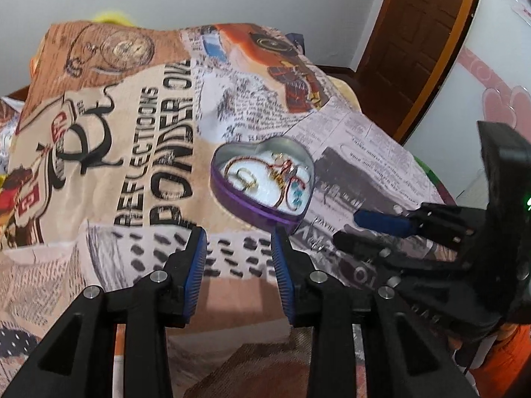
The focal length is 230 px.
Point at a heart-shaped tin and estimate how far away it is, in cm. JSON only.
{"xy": [290, 171], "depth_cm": 22.0}
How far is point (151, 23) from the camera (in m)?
1.024
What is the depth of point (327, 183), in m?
0.243
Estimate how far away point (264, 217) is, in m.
0.189
